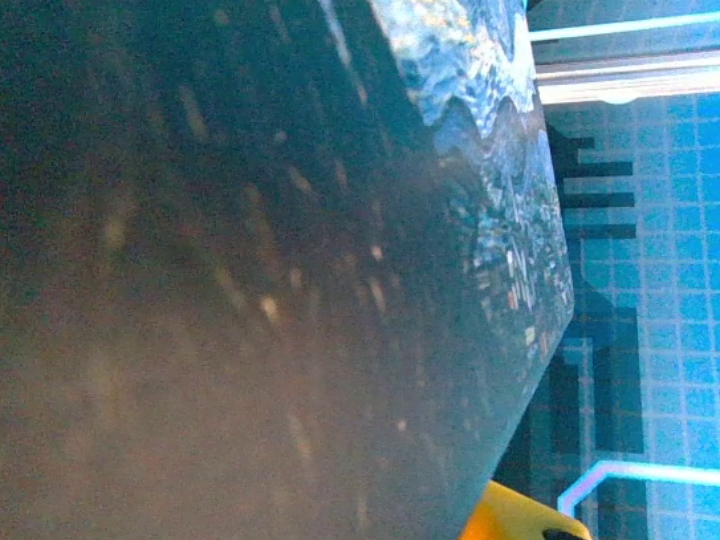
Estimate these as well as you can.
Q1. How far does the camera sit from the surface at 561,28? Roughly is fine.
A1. Roughly 649 mm.

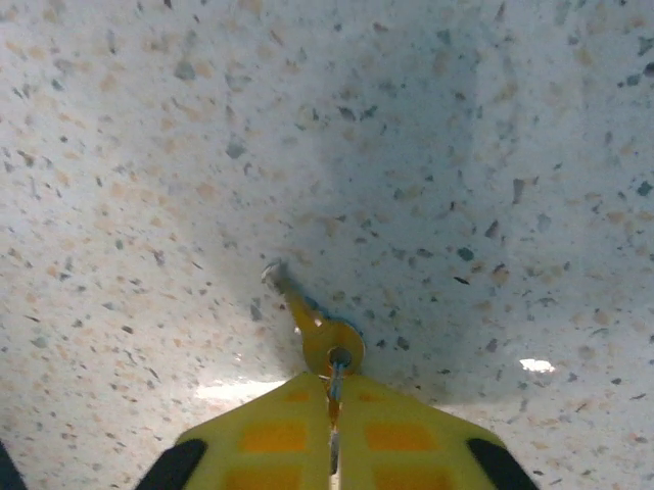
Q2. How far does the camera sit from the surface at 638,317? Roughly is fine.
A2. Roughly 80 mm.

